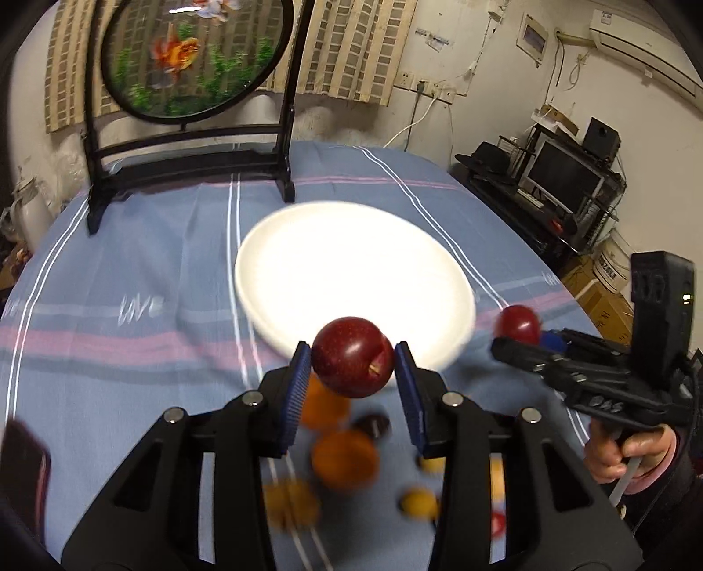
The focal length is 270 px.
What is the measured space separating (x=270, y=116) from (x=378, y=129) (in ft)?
1.548

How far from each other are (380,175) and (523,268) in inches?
12.80

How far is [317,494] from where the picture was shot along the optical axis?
14.5cm

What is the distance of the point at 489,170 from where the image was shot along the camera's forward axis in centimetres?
108.1

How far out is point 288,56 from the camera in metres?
0.664

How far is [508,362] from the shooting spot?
0.150 m

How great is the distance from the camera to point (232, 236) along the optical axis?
0.315 metres

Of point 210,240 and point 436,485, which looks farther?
point 210,240

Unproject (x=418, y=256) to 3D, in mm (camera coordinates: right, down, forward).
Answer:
(86, -29, 345)

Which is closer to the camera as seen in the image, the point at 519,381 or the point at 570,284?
the point at 519,381

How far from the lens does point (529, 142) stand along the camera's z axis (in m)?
1.197

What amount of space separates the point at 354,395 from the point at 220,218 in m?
0.316

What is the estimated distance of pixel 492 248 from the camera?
41.7 centimetres

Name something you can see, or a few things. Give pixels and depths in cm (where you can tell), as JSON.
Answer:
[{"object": "monitor", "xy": [567, 176], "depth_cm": 101.5}, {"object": "dark red apple", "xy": [351, 356], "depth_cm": 11.0}, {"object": "white plate", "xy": [351, 267], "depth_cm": 31.2}, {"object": "round goldfish panel", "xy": [190, 56]}]

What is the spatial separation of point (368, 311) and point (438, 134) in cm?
122.7

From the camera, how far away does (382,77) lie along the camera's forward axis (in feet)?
2.602

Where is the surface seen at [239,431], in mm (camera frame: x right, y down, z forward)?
(-30, 42, 60)

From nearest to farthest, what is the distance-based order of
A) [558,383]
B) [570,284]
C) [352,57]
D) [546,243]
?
1. [558,383]
2. [352,57]
3. [546,243]
4. [570,284]
